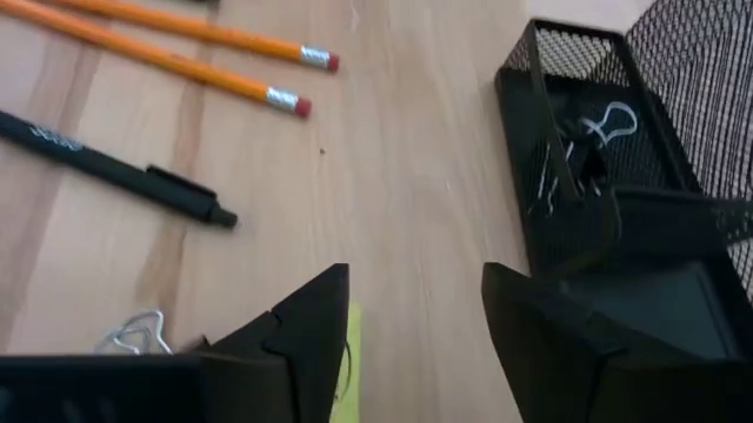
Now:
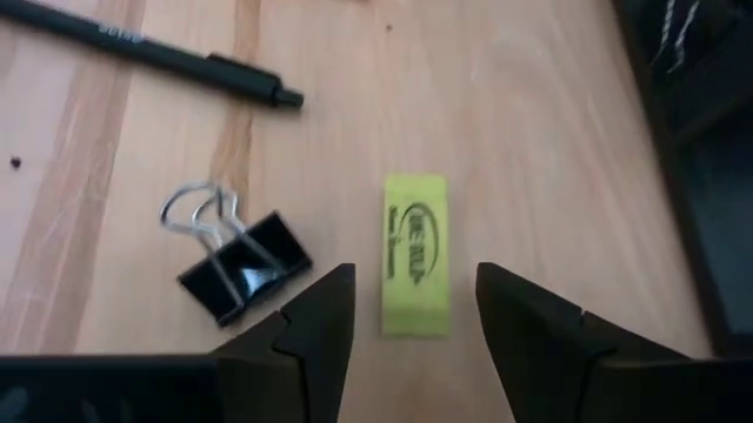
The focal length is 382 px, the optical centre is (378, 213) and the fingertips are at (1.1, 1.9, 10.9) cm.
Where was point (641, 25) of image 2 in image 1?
[525, 176]
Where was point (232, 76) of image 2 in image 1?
[169, 193]
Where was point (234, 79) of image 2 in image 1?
[171, 196]
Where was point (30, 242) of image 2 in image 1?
out of view
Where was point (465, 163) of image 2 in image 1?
[378, 290]
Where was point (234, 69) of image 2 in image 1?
[172, 185]
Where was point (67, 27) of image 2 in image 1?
[2, 127]
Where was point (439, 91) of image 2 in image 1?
[362, 218]
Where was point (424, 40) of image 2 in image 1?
[352, 167]
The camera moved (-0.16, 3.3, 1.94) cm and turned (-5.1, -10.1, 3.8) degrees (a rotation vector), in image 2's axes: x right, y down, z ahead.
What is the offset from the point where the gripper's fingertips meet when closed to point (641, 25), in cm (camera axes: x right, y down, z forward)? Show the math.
Match in image 1: (525, 176)
Lens distortion: small
With the camera's turn undone = (525, 176) rotated by (5.1, 10.1, -3.8) degrees = (607, 123)
Parallax in y = 123 - 25 = 98 px
Pixels from centre = 123 - 213 = -90 px
Depth = (focal length * move down - pixels from centre * move ahead) / parallax = (382 * 3.3 - (-90) * 1.94) / 98 = (1260.6 - (-174.6)) / 98 = 1435.2 / 98 = 14.6 cm
Right of the camera: about 10.2 cm
Down from the camera: about -7.3 cm
Offset = (right, down, depth) - fingertips = (10.2, -7.3, 14.6) - (1.1, 1.9, 10.9) = (9.1, -9.2, 3.7) cm
Would closing now pinch that exact spot? no
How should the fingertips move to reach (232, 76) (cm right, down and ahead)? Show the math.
Match in image 1: (169, 193)
Lens distortion: small
With the camera's turn undone = (169, 193) rotated by (5.1, 10.1, -3.8) degrees = (247, 172)
Parallax in y = 172 - 76 = 96 px
Pixels from centre = 172 - 213 = -41 px
Depth = (focal length * move down - pixels from centre * move ahead) / parallax = (382 * 3.3 - (-41) * 1.94) / 96 = (1260.6 - (-79.54)) / 96 = 1340.14 / 96 = 14.0 cm
Right of the camera = (x - centre x) * depth / focal length = (232 - 378) * 14.0 / 382 = -5.4 cm
Down from the camera = (y - centre y) * depth / focal length = (76 - 213) * 14.0 / 382 = -5.0 cm
Offset = (right, down, depth) - fingertips = (-5.4, -5.0, 14.0) - (1.1, 1.9, 10.9) = (-6.5, -6.9, 3.1) cm
Would closing now pinch that exact spot? no
